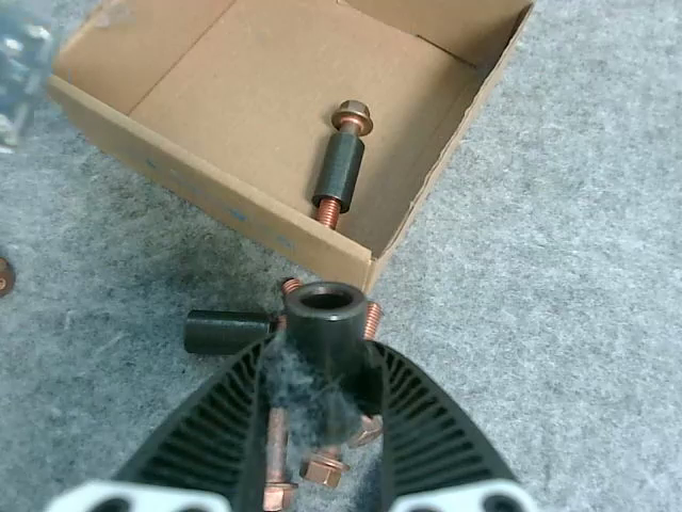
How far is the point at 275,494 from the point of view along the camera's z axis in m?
0.175

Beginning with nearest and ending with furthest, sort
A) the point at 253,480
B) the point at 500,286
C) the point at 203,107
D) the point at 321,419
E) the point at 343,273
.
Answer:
the point at 253,480, the point at 321,419, the point at 343,273, the point at 500,286, the point at 203,107

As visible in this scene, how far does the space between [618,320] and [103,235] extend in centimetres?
23.7

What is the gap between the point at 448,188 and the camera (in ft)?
0.778

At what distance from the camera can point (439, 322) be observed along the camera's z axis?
213 millimetres

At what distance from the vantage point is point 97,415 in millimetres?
195

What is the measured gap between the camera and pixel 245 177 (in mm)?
232

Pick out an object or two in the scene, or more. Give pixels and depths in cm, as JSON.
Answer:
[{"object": "box", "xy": [213, 191], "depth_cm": 19.3}]

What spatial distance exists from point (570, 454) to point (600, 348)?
4.8 centimetres

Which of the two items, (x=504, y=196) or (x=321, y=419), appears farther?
(x=504, y=196)

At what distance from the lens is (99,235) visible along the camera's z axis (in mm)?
223

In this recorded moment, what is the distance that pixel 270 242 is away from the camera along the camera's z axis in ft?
0.699

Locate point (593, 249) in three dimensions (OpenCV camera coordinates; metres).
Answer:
(0.114, -0.004, 0.228)

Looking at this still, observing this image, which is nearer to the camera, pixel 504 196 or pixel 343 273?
pixel 343 273

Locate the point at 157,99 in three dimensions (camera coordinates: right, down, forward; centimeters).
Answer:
(-10.0, -8.0, 24.6)

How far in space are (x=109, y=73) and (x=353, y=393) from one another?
0.190 m

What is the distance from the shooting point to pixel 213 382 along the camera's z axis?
10.2 centimetres

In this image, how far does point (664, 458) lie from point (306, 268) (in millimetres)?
170
